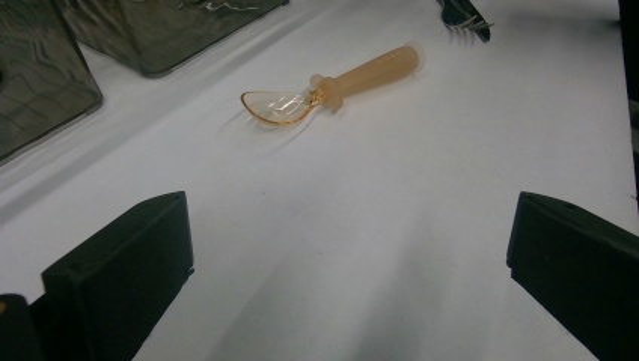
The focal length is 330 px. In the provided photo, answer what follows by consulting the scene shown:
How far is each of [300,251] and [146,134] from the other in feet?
0.339

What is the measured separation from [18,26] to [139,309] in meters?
0.141

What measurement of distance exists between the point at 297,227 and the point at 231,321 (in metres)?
0.045

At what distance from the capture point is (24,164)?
0.151 meters

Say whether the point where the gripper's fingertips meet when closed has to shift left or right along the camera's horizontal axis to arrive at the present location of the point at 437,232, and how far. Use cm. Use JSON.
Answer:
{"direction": "right", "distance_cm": 4.4}

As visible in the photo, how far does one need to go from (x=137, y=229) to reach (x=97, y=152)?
0.387 ft

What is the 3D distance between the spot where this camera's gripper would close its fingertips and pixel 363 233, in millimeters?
35

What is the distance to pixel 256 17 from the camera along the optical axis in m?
0.250

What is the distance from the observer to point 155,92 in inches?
7.49

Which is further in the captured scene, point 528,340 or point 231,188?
point 231,188

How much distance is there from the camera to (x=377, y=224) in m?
0.147

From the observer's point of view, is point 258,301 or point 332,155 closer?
point 258,301

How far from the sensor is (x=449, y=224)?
15.0cm

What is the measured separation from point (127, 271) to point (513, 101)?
236 millimetres

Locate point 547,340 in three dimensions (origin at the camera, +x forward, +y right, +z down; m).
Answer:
(0.121, 0.085, 0.060)

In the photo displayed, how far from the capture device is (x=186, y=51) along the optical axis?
20.6cm

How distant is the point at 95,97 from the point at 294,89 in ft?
0.360

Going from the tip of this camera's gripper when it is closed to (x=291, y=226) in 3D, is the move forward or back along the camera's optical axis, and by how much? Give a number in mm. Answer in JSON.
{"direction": "forward", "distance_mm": 29}

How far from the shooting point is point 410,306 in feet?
0.411

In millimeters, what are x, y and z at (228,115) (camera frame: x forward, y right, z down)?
(183, -51, -37)

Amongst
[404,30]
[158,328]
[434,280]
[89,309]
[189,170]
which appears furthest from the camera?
[404,30]

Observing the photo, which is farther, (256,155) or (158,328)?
(256,155)

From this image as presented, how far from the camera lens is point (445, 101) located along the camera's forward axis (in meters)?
0.209

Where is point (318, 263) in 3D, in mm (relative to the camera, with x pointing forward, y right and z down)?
(133, 0, 34)

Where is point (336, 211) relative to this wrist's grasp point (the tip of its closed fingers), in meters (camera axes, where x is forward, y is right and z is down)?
(0.036, -0.002, 0.007)

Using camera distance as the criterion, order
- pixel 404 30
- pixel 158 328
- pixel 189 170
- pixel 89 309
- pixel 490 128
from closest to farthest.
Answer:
1. pixel 89 309
2. pixel 158 328
3. pixel 189 170
4. pixel 490 128
5. pixel 404 30

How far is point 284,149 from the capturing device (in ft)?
0.560
